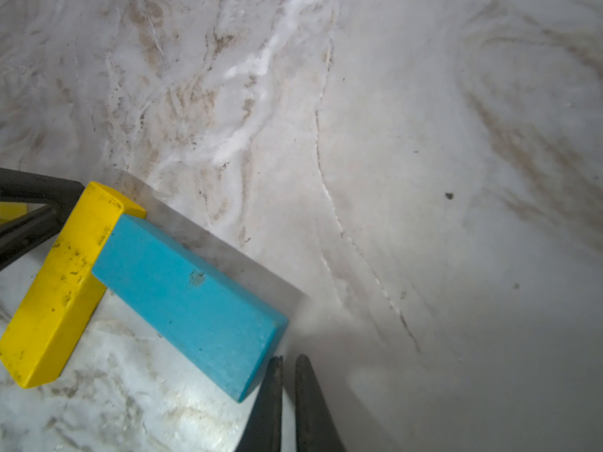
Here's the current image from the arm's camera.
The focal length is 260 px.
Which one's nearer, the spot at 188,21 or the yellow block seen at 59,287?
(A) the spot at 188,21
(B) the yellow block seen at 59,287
B
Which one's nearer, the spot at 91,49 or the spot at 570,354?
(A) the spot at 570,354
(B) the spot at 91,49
A
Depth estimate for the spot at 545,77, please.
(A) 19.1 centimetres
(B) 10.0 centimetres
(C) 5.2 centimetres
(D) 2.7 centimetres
B
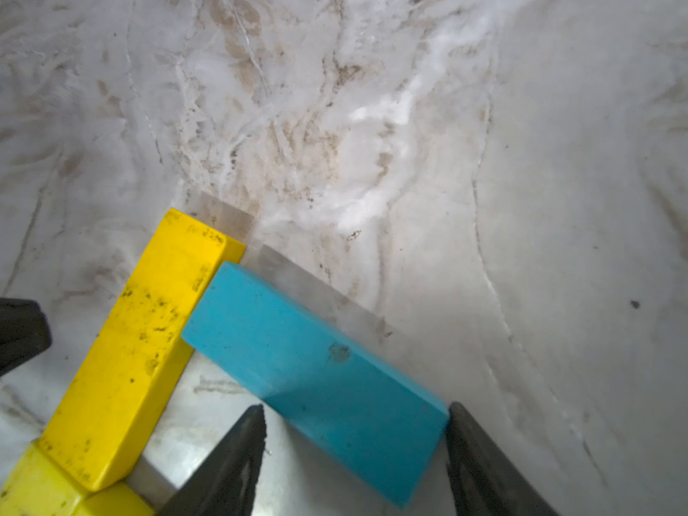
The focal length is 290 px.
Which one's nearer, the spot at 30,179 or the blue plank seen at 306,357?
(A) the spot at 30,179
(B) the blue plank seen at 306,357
B
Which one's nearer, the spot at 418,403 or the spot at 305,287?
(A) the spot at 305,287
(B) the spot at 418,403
B
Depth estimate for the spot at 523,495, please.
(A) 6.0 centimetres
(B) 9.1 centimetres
A
